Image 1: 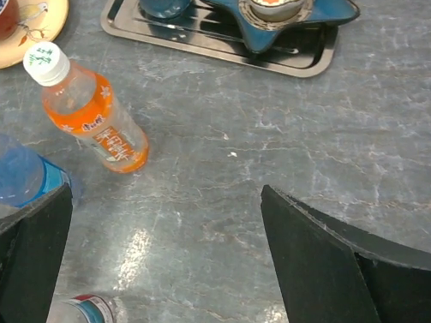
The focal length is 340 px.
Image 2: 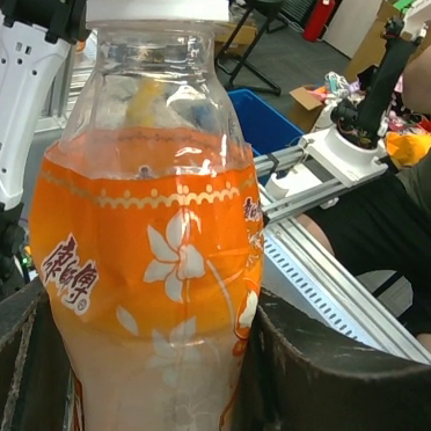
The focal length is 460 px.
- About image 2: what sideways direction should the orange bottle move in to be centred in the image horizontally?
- right
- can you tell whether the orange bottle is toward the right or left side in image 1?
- left
